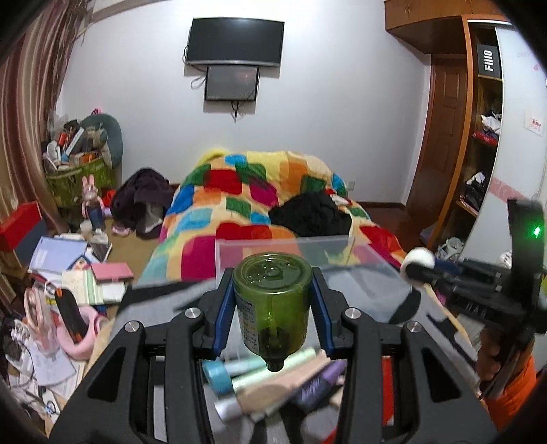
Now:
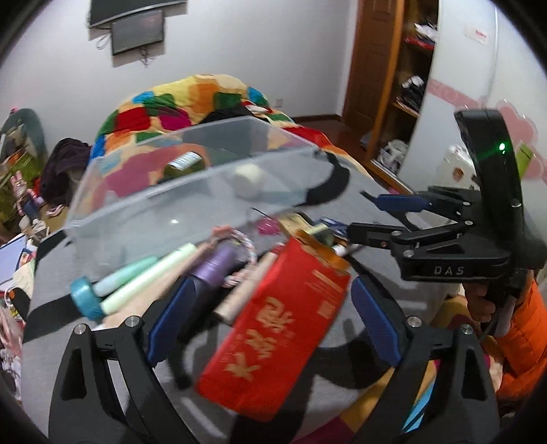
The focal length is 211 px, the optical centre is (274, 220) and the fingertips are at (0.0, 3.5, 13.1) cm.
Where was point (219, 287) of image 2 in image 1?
[333, 385]
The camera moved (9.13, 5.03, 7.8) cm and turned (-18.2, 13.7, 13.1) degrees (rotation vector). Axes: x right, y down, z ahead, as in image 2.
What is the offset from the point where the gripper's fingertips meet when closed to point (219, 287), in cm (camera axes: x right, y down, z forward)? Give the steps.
In image 1: (333, 385)
Lens distortion: too large to triangulate
Depth by eye ~ 15.2 cm
Right of the camera ~ -4.2 cm
Down from the camera ~ 5.1 cm
Offset = (right, down, depth) - fingertips = (-4.2, 5.1, 15.2) - (0.0, 3.5, 13.1) = (-4.2, 1.6, 2.1) cm
Between the fingers? no
